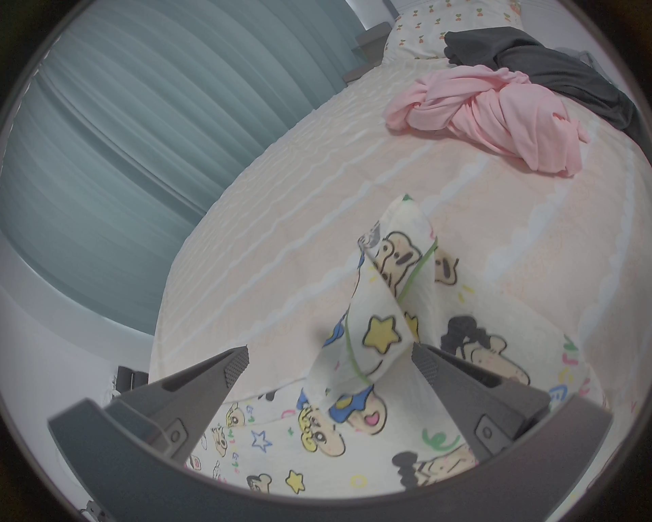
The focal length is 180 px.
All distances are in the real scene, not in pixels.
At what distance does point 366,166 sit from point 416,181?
86 mm

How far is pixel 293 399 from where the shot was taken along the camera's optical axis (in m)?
0.126

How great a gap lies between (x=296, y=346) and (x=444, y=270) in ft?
0.454

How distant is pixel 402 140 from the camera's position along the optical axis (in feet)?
0.678

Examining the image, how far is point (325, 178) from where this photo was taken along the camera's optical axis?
0.867ft

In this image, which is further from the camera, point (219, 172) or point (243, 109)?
point (219, 172)

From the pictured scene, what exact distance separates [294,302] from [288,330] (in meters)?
0.029

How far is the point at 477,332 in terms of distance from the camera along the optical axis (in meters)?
0.076

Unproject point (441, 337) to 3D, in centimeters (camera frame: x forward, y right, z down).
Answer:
(8.6, 6.7, 4.4)

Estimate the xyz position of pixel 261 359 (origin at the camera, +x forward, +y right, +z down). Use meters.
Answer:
(0.168, -0.069, 0.106)

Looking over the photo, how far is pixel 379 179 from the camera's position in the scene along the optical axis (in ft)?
0.638

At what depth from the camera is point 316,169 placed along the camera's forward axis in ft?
0.989

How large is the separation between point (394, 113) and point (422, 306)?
0.243 meters

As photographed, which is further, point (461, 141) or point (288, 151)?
point (288, 151)

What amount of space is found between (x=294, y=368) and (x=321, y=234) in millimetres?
146

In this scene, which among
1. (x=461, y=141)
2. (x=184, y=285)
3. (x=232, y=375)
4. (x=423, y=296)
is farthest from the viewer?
(x=184, y=285)

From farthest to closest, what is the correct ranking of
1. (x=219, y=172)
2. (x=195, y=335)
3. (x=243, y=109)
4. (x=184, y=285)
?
(x=219, y=172) → (x=243, y=109) → (x=184, y=285) → (x=195, y=335)

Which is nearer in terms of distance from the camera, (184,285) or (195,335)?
(195,335)

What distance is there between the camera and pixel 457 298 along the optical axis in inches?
3.62

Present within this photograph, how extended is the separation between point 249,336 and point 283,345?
0.063 metres

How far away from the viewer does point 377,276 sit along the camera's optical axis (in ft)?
0.400

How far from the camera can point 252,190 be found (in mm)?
474

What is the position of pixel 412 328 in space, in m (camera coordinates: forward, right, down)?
(0.098, 0.053, 0.041)
